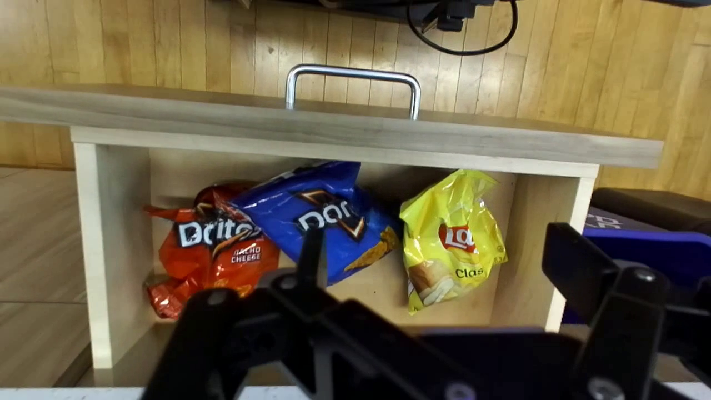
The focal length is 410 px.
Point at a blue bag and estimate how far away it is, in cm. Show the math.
Location: (312, 196)
Opposite edges: (288, 172), (351, 274)
Size in the image = √((351 - 288)² + (274 - 172)²) = 120 px
True size ≈ 9.7 cm
Depth = focal length · true size / size in the image = 410 · 9.7 / 120 = 33.1 cm
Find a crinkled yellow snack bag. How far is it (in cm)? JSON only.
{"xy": [452, 243], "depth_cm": 33.5}
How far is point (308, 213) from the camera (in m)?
0.313
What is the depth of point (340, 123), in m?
0.263
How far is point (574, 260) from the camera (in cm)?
13.9
